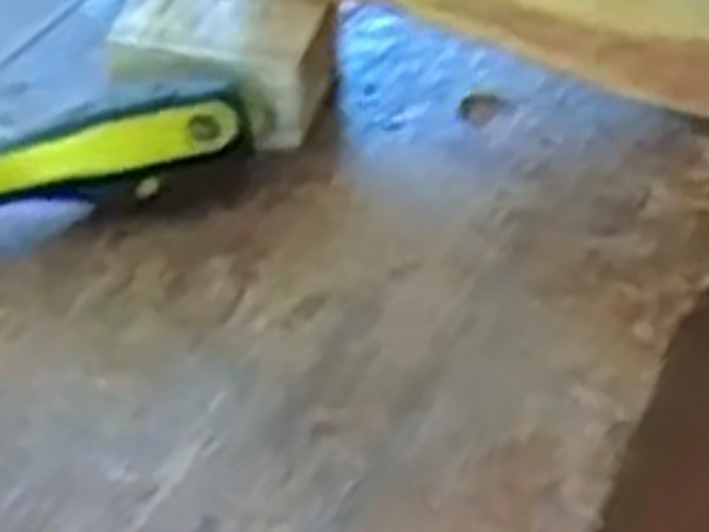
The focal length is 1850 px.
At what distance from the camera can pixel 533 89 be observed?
592 millimetres

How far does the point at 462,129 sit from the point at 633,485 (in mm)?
153

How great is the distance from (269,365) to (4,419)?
0.070 metres

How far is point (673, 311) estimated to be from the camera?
51.3cm

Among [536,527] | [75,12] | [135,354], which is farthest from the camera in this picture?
[75,12]

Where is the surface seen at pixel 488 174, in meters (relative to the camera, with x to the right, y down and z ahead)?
(0.041, -0.028, 0.561)

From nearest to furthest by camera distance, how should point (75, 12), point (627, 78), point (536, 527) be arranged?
point (536, 527) → point (627, 78) → point (75, 12)

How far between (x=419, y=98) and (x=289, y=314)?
0.363 ft

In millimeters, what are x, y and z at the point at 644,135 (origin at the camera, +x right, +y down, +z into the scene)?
(91, -41, 576)

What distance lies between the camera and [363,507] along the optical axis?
0.458 meters

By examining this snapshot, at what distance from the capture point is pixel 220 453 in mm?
476

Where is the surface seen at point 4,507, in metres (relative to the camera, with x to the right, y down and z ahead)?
(-0.086, 0.059, 0.465)

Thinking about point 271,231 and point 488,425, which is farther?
point 271,231

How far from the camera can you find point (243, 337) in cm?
51.2

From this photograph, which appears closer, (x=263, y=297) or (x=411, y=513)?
(x=411, y=513)

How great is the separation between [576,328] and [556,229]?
0.042m

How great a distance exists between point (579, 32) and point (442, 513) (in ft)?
0.574

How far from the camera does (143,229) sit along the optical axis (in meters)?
0.544

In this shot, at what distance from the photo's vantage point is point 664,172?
564 millimetres

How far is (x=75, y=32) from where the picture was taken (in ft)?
2.101

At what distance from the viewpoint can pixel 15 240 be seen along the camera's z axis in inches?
21.26

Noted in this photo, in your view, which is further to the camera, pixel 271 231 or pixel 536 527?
pixel 271 231

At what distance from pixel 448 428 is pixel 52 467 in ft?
0.330
